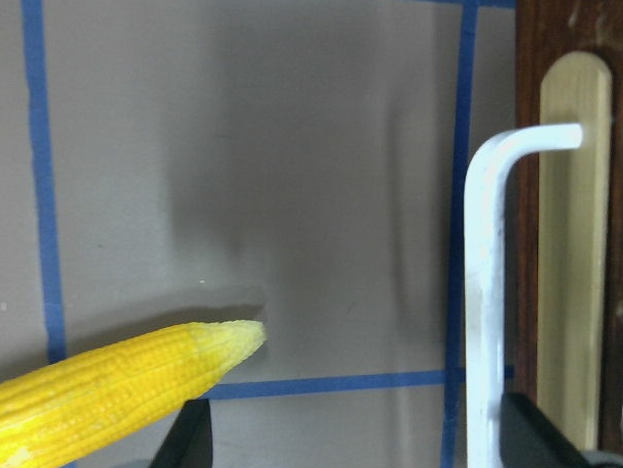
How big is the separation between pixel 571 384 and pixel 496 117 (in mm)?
178

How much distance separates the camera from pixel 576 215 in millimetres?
173

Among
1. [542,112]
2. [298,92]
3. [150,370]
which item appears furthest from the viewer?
[298,92]

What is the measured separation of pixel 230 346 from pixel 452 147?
18.0cm

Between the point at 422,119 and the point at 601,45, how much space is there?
13.0 centimetres

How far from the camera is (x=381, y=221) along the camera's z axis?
29.6 cm

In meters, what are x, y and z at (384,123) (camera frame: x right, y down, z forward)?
(0.044, -0.067, 0.288)

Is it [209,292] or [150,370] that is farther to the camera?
[209,292]

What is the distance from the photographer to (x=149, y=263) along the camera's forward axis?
27.6cm

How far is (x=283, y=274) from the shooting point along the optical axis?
0.290 m

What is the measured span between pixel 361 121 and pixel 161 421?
22.0cm

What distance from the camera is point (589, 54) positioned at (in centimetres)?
16.7

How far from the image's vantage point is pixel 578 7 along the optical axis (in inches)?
6.86

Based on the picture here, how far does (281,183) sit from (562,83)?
0.156 m

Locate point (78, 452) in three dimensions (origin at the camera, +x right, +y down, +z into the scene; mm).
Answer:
(-117, 110, 238)

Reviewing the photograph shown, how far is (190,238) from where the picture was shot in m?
0.278

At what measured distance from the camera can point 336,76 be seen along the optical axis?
279mm

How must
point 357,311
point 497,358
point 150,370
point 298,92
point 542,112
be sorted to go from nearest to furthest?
point 497,358 < point 542,112 < point 150,370 < point 298,92 < point 357,311

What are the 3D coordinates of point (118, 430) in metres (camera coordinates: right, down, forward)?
(-0.098, 0.100, 0.241)

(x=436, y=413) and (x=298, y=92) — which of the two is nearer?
(x=298, y=92)

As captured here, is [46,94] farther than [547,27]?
Yes

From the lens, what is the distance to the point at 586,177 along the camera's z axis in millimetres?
168

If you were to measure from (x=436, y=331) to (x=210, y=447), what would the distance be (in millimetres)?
201
